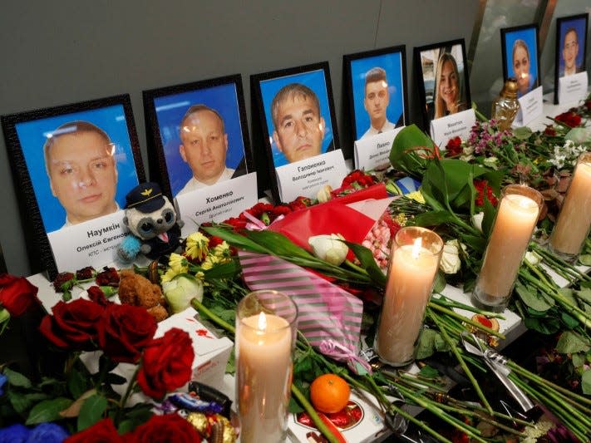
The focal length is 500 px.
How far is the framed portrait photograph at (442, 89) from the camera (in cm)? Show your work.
Opposite edges: (417, 46), (428, 129)
True size ≈ 28.7 cm
Size in the image = √((428 - 417)² + (129 - 46)²) = 84 px
Distance = focal length · true size / size in the image = 500 · 28.7 / 84 = 170.8 cm
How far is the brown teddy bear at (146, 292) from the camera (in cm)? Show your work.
Opposite edges: (118, 287), (168, 314)
True size ≈ 10.2 cm
Size in the image = √((168 - 118)² + (314 - 287)²) = 57 px
Distance = focal length · true size / size in the image = 500 · 10.2 / 57 = 89.5 cm
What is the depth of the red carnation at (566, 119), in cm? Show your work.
Opposite edges: (556, 116), (580, 124)
True size ≈ 9.9 cm
Size in the image = √((580 - 556)² + (124 - 116)²) = 25 px
Distance = focal length · true size / size in the image = 500 · 9.9 / 25 = 198.0 cm
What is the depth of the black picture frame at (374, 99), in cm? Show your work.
Opposite edges: (373, 50), (372, 136)
True size ≈ 26.2 cm
Size in the image = √((373 - 372)² + (136 - 50)²) = 86 px
Distance = focal length · true size / size in the image = 500 · 26.2 / 86 = 152.3 cm
